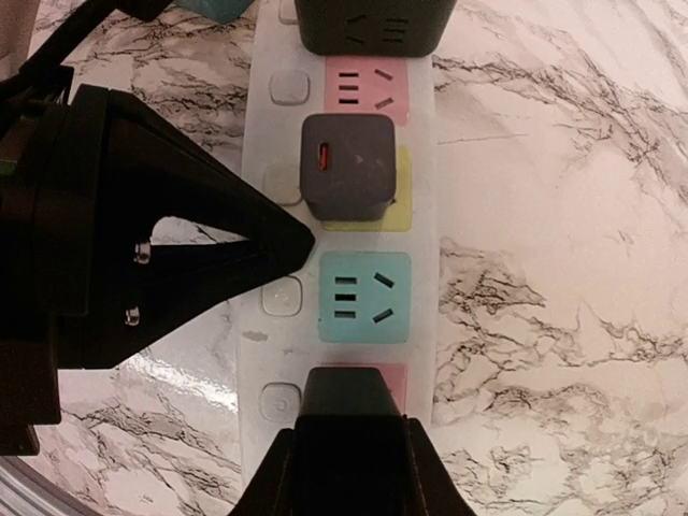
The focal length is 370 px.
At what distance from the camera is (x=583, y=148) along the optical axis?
167 millimetres

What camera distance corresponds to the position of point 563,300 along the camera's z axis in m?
0.164

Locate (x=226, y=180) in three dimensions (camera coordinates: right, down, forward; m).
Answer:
(-0.029, -0.020, 0.093)

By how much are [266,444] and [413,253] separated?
0.095 m

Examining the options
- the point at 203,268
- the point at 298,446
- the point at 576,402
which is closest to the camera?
the point at 298,446

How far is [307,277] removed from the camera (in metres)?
0.137

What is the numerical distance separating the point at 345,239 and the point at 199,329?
0.281ft

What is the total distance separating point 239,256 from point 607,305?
0.187 meters

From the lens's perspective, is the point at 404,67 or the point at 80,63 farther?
the point at 80,63

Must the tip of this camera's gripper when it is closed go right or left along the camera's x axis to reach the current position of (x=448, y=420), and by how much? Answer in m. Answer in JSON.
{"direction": "right", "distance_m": 0.054}

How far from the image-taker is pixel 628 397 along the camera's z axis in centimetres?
16.0

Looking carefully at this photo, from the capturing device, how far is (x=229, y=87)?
0.565 feet

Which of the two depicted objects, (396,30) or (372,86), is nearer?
(396,30)

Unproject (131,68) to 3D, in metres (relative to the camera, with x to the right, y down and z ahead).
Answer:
(-0.118, -0.109, 0.175)

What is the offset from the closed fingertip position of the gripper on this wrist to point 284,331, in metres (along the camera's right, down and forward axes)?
(-0.020, -0.023, 0.043)

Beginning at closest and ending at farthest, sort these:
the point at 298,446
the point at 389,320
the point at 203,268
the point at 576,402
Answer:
the point at 298,446, the point at 203,268, the point at 389,320, the point at 576,402

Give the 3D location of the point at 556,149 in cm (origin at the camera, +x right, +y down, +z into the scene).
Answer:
(11.7, -5.6, 16.7)

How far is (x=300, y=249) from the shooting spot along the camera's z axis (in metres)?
0.124

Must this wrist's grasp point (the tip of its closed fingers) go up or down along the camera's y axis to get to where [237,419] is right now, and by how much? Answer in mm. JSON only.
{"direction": "down", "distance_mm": 28}

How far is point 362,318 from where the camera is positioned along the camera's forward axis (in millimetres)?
136

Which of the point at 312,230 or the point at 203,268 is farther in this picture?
the point at 312,230

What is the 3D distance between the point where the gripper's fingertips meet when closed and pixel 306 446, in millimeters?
21

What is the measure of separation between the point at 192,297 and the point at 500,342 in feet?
0.456

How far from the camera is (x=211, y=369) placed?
166mm

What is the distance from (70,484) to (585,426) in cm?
31.6

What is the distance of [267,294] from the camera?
13.7cm
